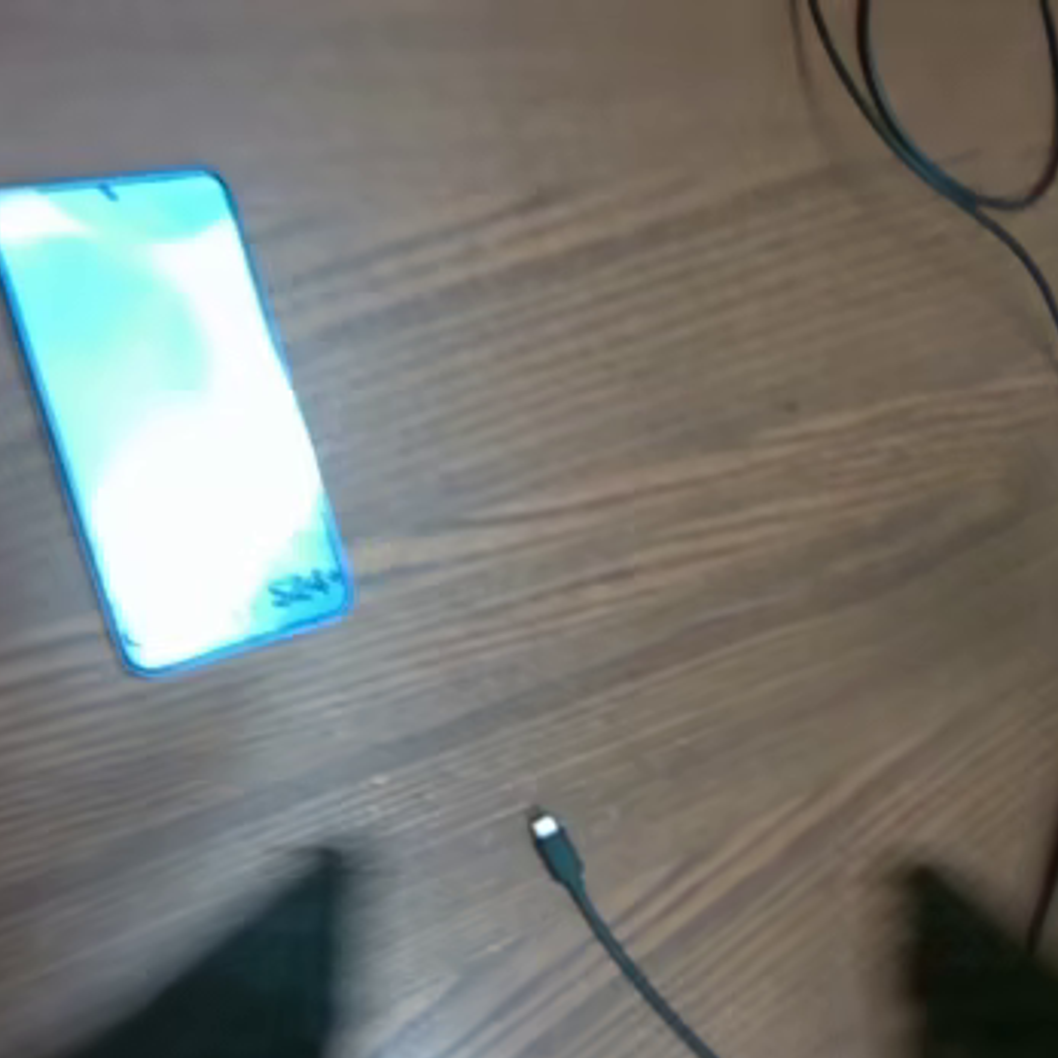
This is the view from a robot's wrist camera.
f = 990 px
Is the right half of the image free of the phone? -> Yes
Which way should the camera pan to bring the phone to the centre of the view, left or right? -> Left
